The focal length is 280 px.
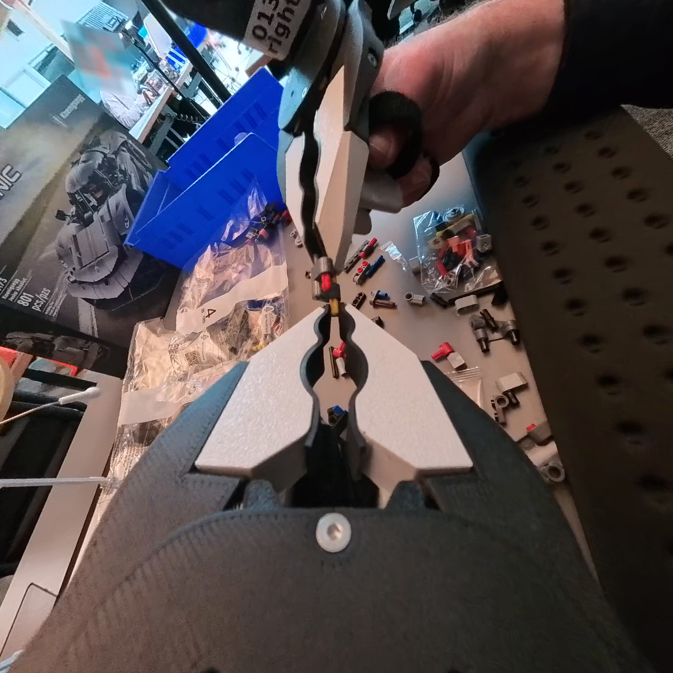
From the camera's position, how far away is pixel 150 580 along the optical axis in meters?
0.04

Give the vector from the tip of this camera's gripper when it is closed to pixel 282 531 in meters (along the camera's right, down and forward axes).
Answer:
(-0.010, 0.049, -0.102)

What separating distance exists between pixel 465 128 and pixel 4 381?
1.292 ft

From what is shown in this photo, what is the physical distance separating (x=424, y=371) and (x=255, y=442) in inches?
2.15

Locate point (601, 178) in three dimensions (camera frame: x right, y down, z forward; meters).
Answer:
(0.166, -0.099, 0.177)

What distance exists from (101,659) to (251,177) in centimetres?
42.4

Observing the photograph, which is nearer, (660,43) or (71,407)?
(660,43)

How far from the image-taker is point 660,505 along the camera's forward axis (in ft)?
0.36

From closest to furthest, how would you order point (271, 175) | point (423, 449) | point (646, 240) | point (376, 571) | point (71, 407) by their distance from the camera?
point (376, 571) → point (423, 449) → point (646, 240) → point (271, 175) → point (71, 407)

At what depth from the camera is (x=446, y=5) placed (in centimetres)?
33.4

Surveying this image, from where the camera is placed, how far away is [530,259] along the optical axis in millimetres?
178

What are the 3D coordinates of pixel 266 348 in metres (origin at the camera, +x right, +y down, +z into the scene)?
(-0.025, 0.004, 0.101)

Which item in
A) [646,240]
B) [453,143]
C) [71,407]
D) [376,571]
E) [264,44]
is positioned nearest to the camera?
[376,571]

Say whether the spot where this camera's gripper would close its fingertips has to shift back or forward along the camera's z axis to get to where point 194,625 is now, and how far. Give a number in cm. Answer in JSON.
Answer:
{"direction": "back", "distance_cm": 11.2}

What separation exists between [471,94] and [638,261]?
0.470 ft

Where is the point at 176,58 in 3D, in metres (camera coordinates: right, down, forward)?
(-1.447, -2.519, 2.554)

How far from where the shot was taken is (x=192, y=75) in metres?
2.80

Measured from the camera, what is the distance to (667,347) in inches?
5.09

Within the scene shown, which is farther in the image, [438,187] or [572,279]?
[438,187]

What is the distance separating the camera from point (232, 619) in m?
0.04

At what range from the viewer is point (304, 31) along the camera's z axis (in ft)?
0.58

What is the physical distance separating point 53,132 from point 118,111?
281.0cm

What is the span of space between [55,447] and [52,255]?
958mm

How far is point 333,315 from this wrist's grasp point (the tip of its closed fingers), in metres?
0.01

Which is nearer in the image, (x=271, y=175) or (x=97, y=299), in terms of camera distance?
(x=271, y=175)

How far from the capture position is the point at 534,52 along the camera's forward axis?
7.09 inches

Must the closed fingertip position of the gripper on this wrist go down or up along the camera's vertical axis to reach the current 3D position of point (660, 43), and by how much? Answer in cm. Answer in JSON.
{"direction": "up", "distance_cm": 15.9}
